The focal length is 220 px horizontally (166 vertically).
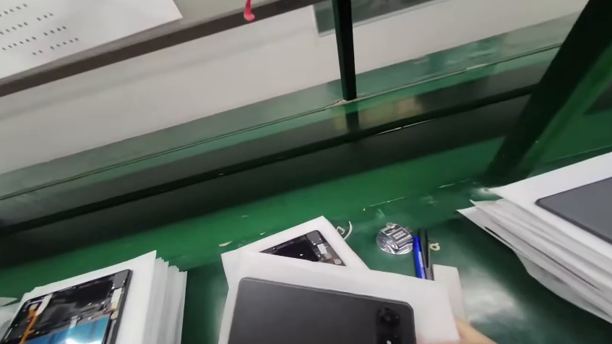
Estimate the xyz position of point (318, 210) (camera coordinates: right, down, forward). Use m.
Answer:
(0.023, 0.108, 0.470)

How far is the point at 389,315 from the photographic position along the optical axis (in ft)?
0.59

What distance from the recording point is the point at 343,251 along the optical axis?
344 millimetres

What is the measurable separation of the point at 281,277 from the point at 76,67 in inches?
26.94

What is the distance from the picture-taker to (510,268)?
35.2 centimetres

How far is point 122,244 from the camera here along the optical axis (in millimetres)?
490

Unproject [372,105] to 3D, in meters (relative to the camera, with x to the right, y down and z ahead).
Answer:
(0.276, -0.373, 1.006)

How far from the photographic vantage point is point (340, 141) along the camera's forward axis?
0.72 metres

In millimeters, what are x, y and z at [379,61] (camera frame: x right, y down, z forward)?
(437, -896, 1466)

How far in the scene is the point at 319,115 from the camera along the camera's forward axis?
0.88 m

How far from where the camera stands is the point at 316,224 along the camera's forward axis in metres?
0.39

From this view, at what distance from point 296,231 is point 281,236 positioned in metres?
0.03

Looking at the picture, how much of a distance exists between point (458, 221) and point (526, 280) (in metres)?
0.12

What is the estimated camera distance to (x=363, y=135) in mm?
710

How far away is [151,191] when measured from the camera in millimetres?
630
